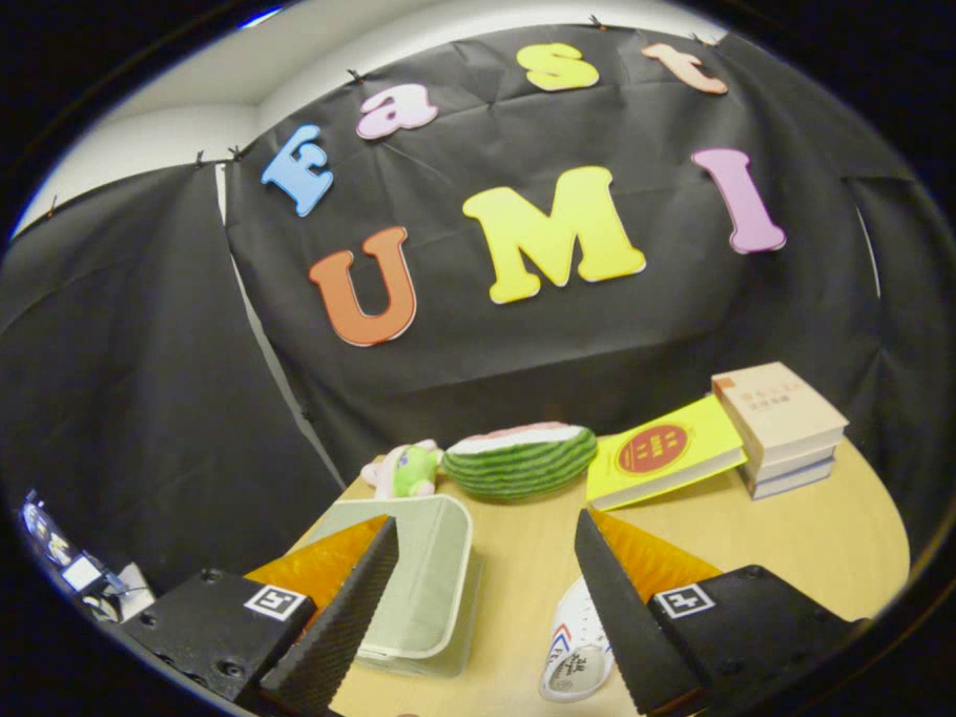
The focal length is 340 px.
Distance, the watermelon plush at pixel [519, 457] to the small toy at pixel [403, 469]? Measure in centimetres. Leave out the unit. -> 24.6
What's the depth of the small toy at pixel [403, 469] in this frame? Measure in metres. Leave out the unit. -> 0.667
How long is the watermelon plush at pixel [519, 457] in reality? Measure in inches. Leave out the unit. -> 11.2
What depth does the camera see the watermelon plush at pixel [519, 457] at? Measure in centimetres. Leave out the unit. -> 57.7
